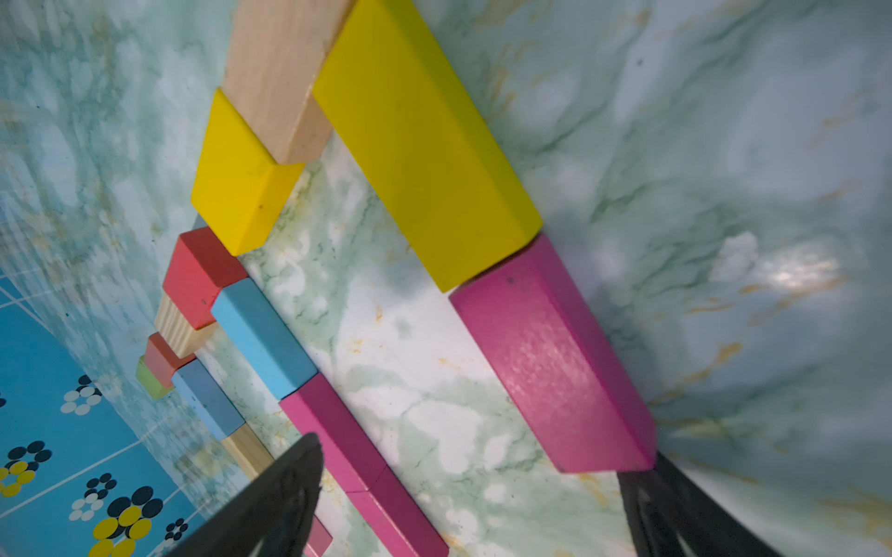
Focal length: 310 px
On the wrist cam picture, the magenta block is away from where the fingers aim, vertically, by 3.6cm up.
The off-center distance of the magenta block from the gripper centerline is 2.2cm to the right.
